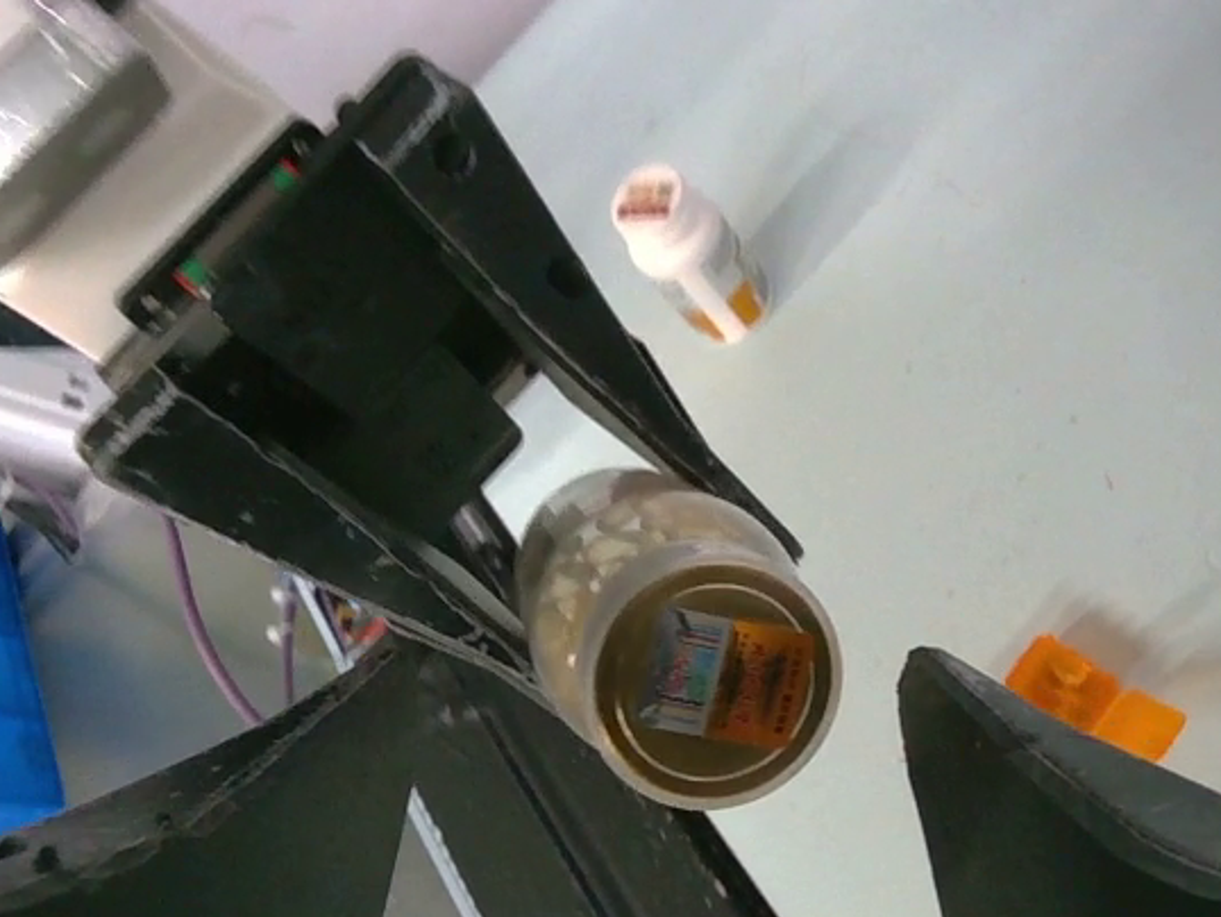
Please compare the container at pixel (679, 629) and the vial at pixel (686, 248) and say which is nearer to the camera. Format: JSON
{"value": "container"}
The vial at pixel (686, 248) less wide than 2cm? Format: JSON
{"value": false}
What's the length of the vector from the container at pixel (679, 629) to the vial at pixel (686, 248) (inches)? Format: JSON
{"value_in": 14.7}
